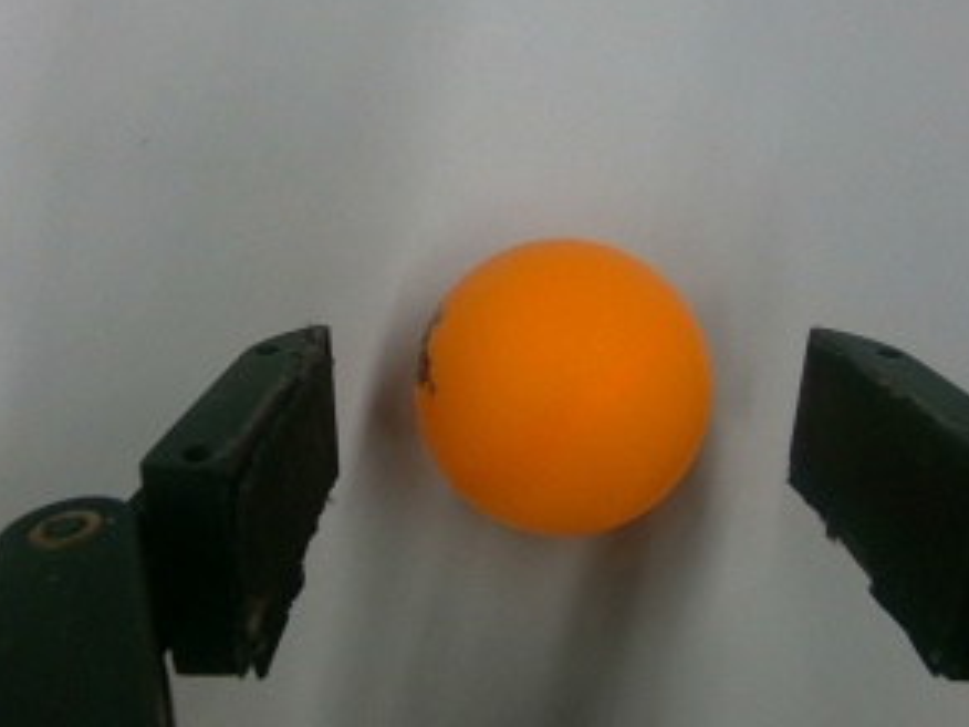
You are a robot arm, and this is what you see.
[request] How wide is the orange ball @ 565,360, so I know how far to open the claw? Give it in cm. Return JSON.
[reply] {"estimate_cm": 3.7}
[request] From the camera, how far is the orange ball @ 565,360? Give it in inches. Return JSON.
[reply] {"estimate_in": 3.4}
